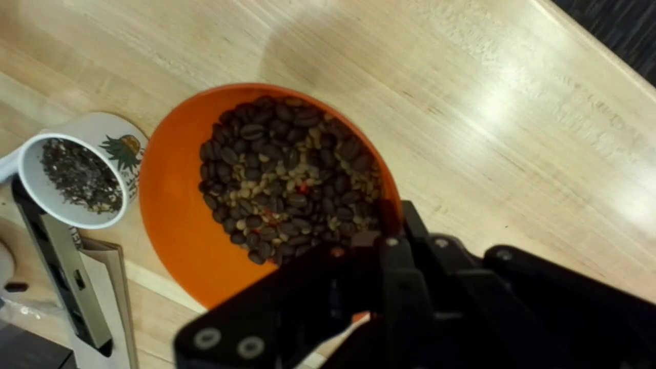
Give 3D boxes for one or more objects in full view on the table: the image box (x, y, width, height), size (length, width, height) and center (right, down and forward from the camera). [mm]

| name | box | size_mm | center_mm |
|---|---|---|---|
| white mug | [17, 112, 131, 117] | [79, 79, 55] | [-182, -16, 298] |

